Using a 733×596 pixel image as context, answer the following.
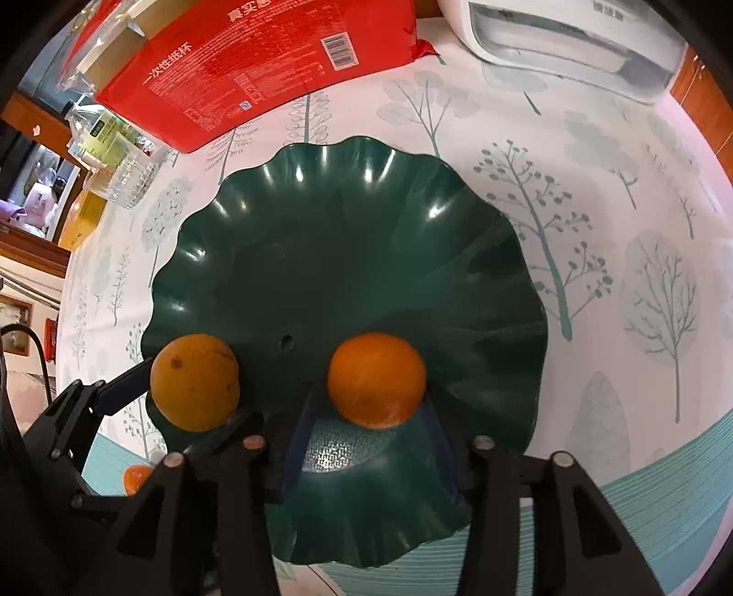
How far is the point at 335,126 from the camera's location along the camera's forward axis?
181 millimetres

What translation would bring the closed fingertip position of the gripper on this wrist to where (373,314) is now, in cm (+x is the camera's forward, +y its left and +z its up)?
(0.8, -0.2, 3.7)

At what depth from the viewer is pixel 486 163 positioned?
145 mm

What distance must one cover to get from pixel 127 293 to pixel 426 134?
0.317 meters

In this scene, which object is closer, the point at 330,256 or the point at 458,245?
the point at 458,245

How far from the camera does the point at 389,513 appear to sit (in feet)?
0.362

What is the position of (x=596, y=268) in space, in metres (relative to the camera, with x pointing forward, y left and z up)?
(0.118, -0.130, 0.027)

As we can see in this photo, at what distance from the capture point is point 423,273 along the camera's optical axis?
133mm

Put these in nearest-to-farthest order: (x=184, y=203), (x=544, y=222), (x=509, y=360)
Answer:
(x=509, y=360), (x=544, y=222), (x=184, y=203)

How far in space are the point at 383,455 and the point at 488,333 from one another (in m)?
0.076

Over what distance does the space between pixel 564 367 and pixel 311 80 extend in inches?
11.46

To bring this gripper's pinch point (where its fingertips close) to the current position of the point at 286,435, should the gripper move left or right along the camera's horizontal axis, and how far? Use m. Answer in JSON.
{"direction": "left", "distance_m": 0.027}

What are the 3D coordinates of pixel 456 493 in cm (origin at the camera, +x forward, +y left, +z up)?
(6.3, -2.5, -5.0)

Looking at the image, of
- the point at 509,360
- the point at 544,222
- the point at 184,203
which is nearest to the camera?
the point at 509,360

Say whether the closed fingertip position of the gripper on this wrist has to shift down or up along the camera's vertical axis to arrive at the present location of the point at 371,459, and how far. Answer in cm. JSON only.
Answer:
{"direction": "down", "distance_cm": 3.5}

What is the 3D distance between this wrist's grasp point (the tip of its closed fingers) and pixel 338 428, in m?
0.026

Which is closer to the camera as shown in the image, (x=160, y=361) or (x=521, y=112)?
(x=160, y=361)

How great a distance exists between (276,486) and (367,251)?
0.117 m

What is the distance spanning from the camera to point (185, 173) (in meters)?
0.225

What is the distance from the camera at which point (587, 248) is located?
4.76 inches

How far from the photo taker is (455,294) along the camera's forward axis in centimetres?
12.4

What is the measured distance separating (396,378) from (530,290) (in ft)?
0.224

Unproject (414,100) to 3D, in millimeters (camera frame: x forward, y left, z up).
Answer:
(169, -37, 168)

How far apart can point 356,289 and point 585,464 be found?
16.1 centimetres

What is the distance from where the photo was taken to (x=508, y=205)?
137 mm

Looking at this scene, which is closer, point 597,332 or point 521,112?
point 597,332

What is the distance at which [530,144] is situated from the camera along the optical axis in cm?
14.0
